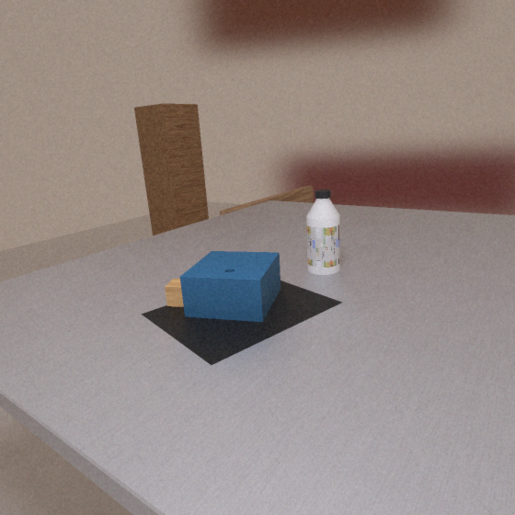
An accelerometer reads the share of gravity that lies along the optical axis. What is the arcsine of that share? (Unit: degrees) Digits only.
18
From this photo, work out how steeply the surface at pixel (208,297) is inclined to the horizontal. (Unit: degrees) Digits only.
90
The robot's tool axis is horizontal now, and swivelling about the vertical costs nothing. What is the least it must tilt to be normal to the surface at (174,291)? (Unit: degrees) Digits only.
1
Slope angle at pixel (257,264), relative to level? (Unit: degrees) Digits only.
0
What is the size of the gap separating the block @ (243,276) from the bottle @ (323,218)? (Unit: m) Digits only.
0.096
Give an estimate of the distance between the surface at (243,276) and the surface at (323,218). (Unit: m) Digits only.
0.229
